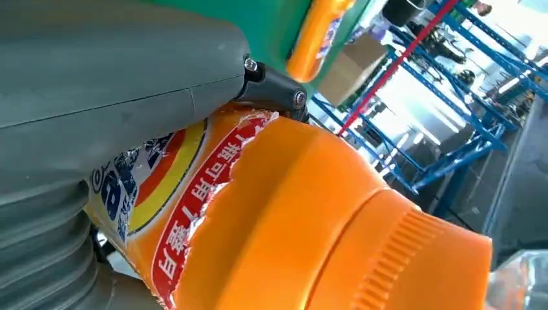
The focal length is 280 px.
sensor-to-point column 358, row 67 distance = 90.9 cm.
